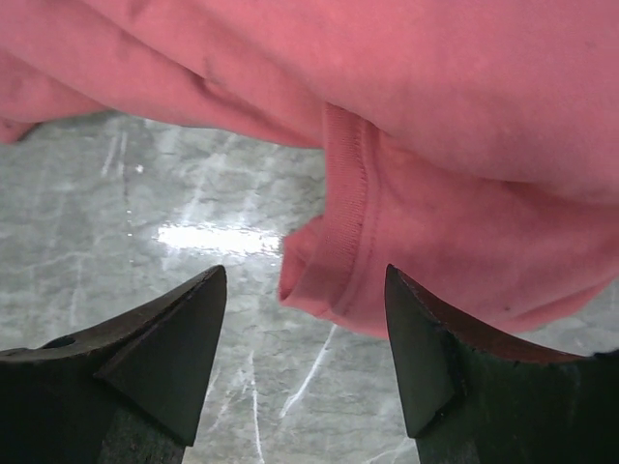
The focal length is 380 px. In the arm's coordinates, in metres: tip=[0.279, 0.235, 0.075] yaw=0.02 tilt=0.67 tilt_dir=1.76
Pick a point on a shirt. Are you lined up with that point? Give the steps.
Shirt: pixel (338, 251)
Going straight down, the gripper lands at: (311, 263)
Gap right in the image: about 0.012 m
Gap up in the image: about 0.006 m
Image right, in the arm's axes = (cos(yaw), sin(yaw)) = (cos(0.02), sin(0.02)) = (1.000, 0.020)
Image up, in the arm's axes = (-sin(yaw), cos(yaw)) = (-0.020, 1.000)
Move = gap right * image right + gap up * image up = 0.012 * (1.000, 0.020) + 0.006 * (-0.020, 1.000) = (0.012, 0.006) m
Target = tip + move = (0.279, 0.235) + (0.012, 0.006) = (0.291, 0.241) m
Distance to move = sqrt(0.012^2 + 0.006^2) = 0.013 m
Lined up (within 0.02 m)? 0.013 < 0.02, so yes
